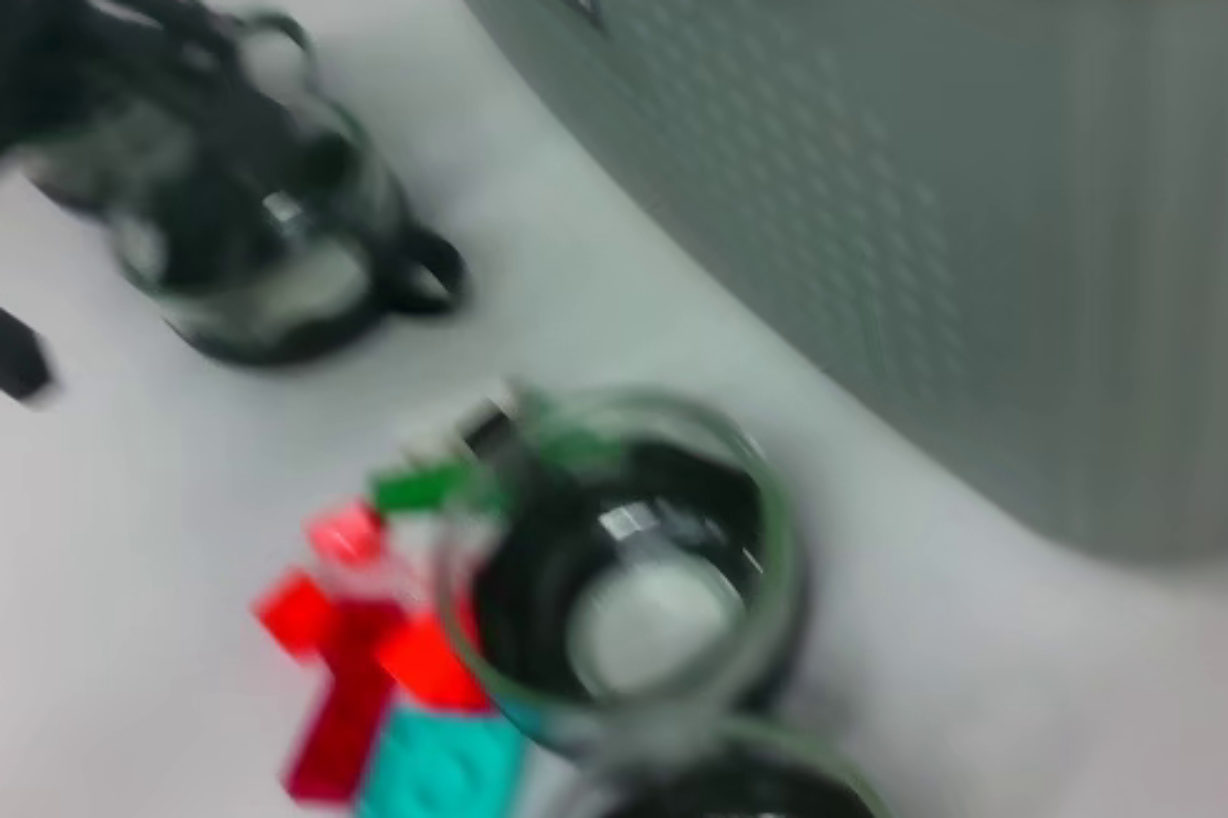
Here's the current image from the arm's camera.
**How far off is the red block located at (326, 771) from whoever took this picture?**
Roughly 33.9 cm.

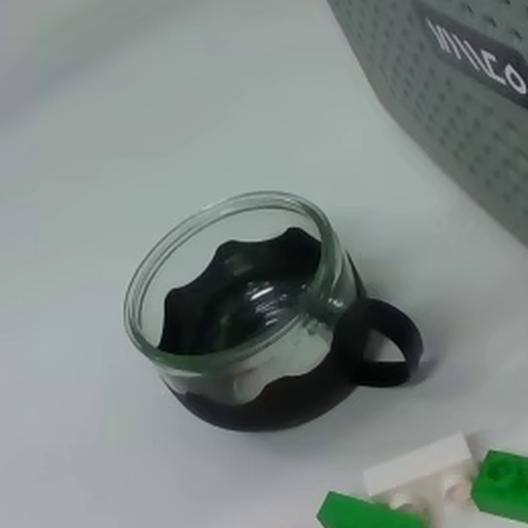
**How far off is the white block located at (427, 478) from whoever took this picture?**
Roughly 35.2 cm.

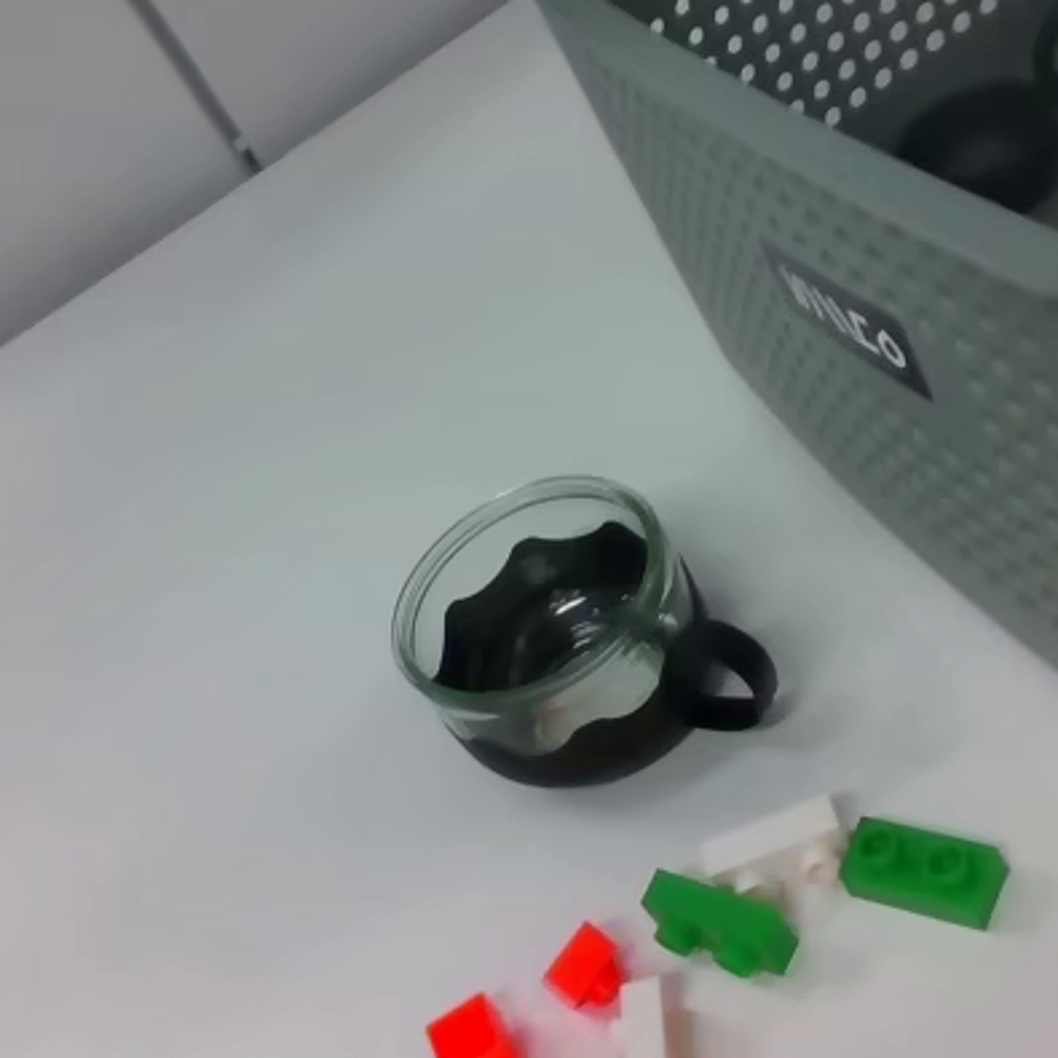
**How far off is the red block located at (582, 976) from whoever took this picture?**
Roughly 36.2 cm.

